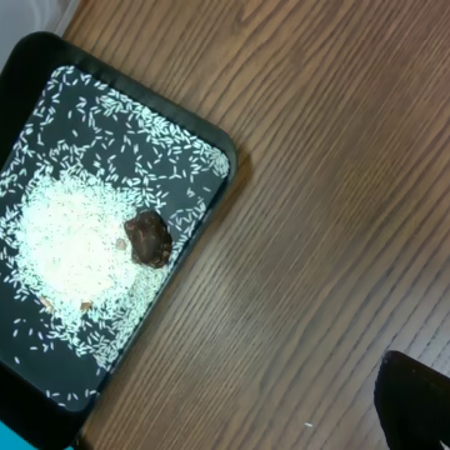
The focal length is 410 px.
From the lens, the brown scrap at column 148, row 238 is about 303 mm away.
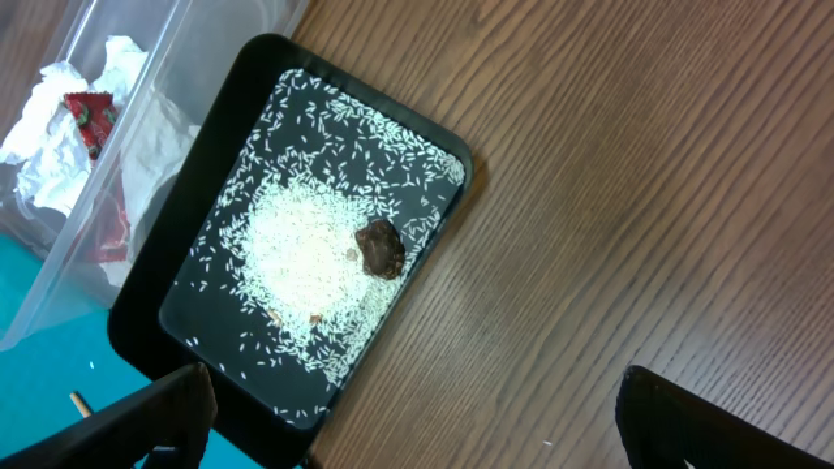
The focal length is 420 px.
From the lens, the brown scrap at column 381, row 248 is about 303 mm away.
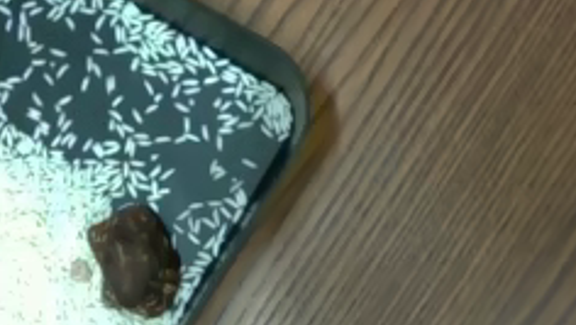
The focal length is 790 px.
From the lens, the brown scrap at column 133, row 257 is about 303 mm away.
